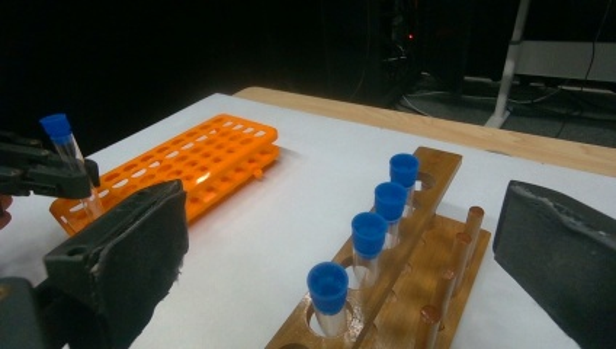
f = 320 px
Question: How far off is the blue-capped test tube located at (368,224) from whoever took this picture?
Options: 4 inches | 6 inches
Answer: 6 inches

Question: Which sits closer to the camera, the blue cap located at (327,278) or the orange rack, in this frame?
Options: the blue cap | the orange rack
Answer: the blue cap

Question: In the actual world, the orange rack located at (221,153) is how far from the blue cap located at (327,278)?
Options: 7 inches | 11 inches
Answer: 11 inches

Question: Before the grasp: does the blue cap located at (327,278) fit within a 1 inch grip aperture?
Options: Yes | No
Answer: Yes

